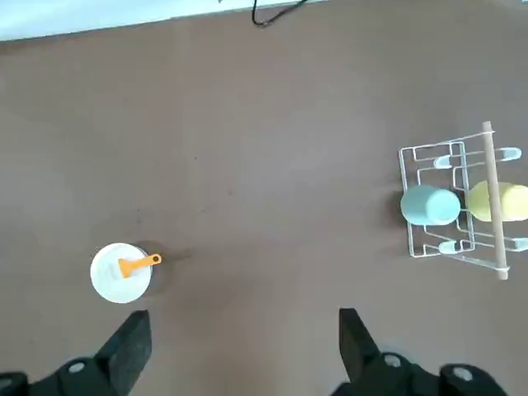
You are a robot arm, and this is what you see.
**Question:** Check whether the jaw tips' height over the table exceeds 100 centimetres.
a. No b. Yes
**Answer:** a

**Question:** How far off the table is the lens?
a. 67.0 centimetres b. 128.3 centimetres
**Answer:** a

